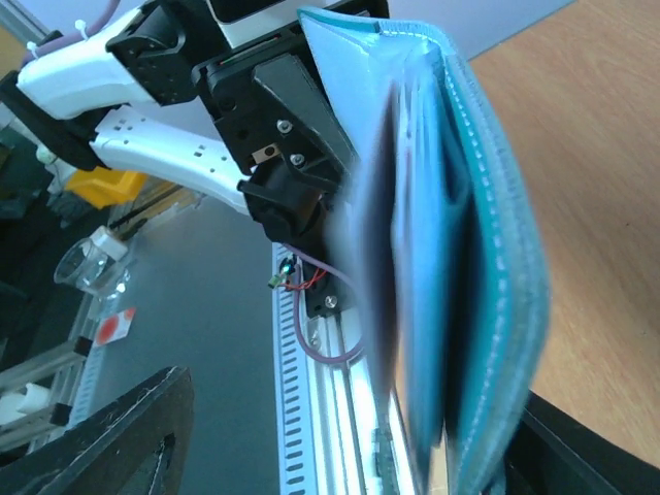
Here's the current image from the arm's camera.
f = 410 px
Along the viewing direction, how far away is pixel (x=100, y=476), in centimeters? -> 6.2 cm
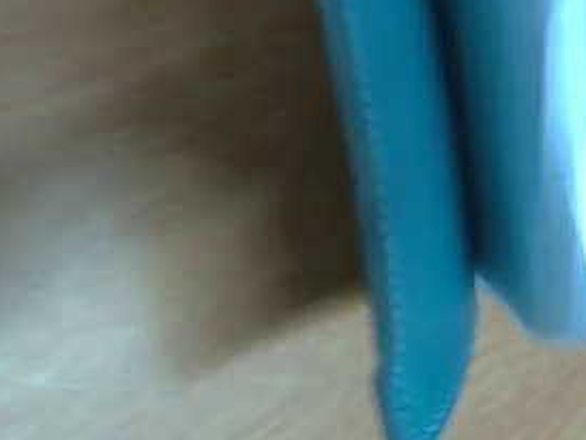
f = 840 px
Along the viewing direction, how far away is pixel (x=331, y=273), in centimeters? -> 17.6 cm
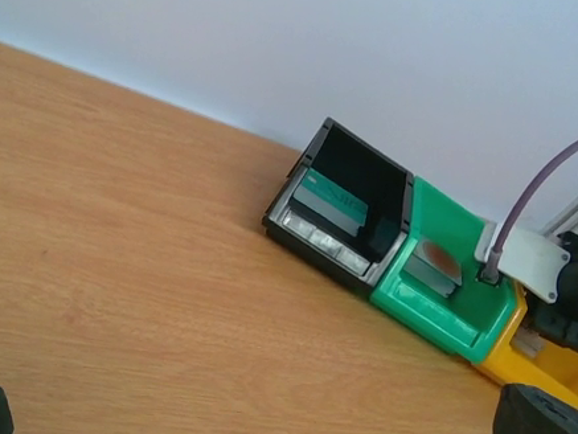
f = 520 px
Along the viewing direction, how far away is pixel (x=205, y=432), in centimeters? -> 31.6 cm
